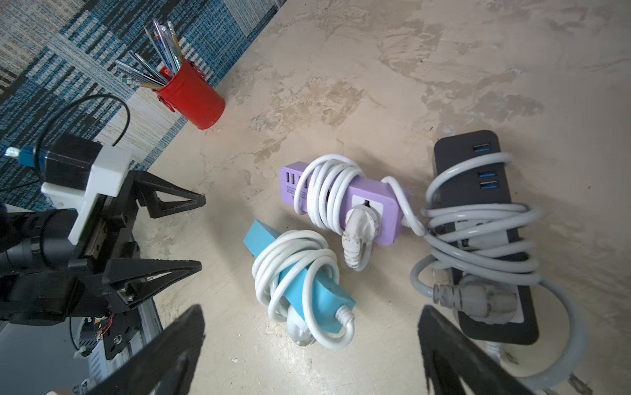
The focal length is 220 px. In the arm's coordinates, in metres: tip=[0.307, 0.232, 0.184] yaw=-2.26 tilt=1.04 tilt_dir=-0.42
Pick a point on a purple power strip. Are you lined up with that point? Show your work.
Purple power strip: at (364, 190)
Spot straight below the gripper: (380, 328)
Offset right in the image ≈ 0.013 m, ignoring height (the point only appears left of the landing spot because of the viewpoint)
Offset up in the image ≈ 0.112 m
Image right, in the arm's axes = (cos(yaw), sin(yaw)) = (cos(-2.26), sin(-2.26)) = (-0.636, -0.772)
Image up, in the arm's axes = (-sin(yaw), cos(yaw)) = (0.772, -0.636)
Move = offset right × image right + offset up × image up = 0.013 × (-0.636, -0.772) + 0.112 × (0.772, -0.636) = (0.078, -0.081) m
New position = tip + move = (0.307, 0.232) + (0.078, -0.081) = (0.385, 0.151) m
Distance to move = √(0.078² + (-0.081)²) = 0.112 m
Lined up (within 0.02 m)? 0.112 ≥ 0.02, so no
